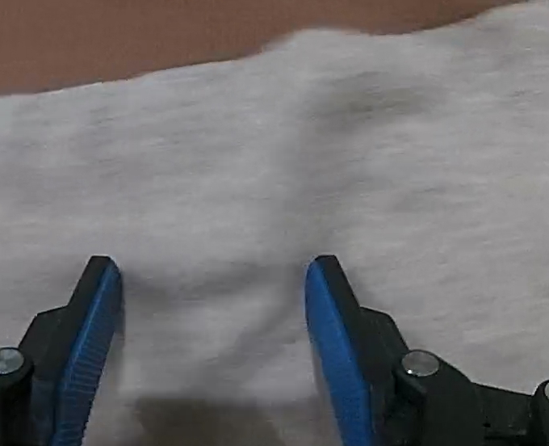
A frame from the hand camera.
**In terms of distance from the camera, does pixel (504, 373) exceed pixel (368, 364)? Reply YES or NO.**
YES

**how far away is pixel (449, 211) from the camera in this shot
Answer in centimetres. A rough figure will do. Tell me briefly.**
The z-distance from the camera to pixel (449, 211) is 14cm.

**Could you estimate how far pixel (274, 215) is from the camera (centimetres)? A rough figure will do. Tell me briefly.**
Looking through the camera, pixel (274, 215) is about 15cm away.

**Tell me the distance from the viewpoint to pixel (439, 424). Answer in centimetres. A rough figure will do. Tell me briefly.**
From the lens, pixel (439, 424) is about 7cm away.

**How much is the distance from pixel (504, 373) to pixel (449, 211) (centimetres)? A rough figure will do. Tell me briefly.**
The estimated distance from pixel (449, 211) to pixel (504, 373) is 5cm.

**Which object, pixel (366, 397) or pixel (322, 272), has more distance to the camera? Tell me briefly.**
Measured from the camera, the farther of pixel (366, 397) and pixel (322, 272) is pixel (322, 272).

**Distance between pixel (322, 272) and pixel (274, 215) please
Answer in centimetres. A rough figure will do. Tell me briefly.**
Straight-line distance, pixel (322, 272) to pixel (274, 215): 4cm.

